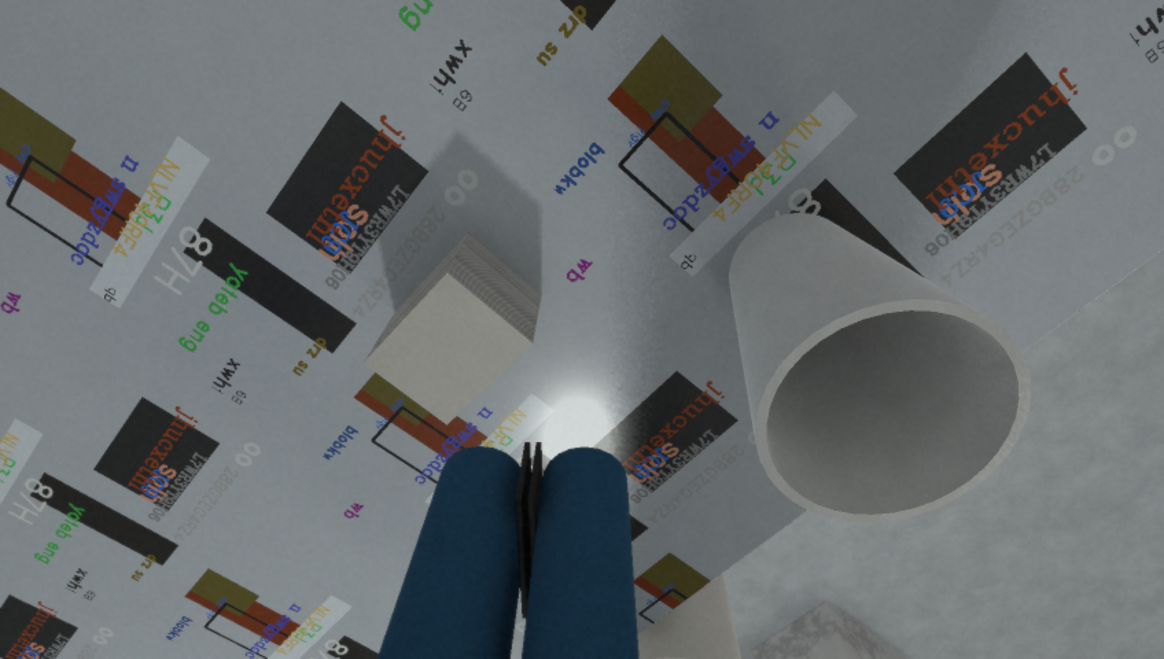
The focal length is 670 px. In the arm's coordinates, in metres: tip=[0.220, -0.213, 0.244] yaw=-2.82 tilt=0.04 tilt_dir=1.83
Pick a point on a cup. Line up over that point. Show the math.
Cup: pixel (872, 380)
Where the gripper would land: (571, 206)
Offset right in the picture ≈ 0.105 m
Offset up in the picture ≈ -0.048 m
Picture right, in the arm's axes = (cos(yaw), sin(yaw)) = (cos(-2.82), sin(-2.82)) = (-0.949, -0.316)
Picture up, in the arm's axes = (-sin(yaw), cos(yaw)) = (0.316, -0.949)
Move = offset right * picture right + offset up * picture up = 0.105 * (-0.949, -0.316) + (-0.048) * (0.316, -0.949) = (-0.115, 0.012) m
New position = tip + move = (0.220, -0.213) + (-0.115, 0.012) = (0.105, -0.201) m
Distance to move = sqrt((-0.115)^2 + 0.012^2) = 0.116 m
Lined up to begin with (within 0.02 m)? 0.116 >= 0.02, so no
